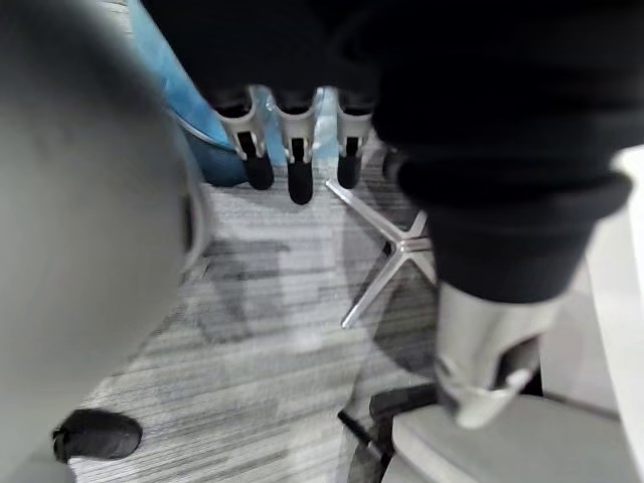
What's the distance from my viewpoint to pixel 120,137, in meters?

around 0.125 meters

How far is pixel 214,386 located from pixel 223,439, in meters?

around 0.100 meters

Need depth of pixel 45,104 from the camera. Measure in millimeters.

around 98 millimeters

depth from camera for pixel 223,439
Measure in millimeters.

around 566 millimeters

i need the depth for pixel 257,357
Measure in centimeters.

around 60.0 centimeters

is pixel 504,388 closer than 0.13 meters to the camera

yep

